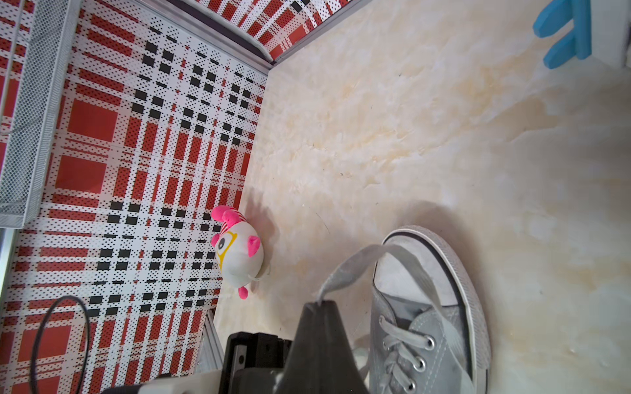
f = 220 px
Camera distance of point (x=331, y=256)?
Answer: Approximately 0.312 m.
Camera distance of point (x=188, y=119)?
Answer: Approximately 0.604 m.
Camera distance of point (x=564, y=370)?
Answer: Approximately 0.136 m.
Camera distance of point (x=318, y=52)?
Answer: Approximately 0.449 m.
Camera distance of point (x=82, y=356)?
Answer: Approximately 0.545 m.
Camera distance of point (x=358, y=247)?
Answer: Approximately 0.277 m.
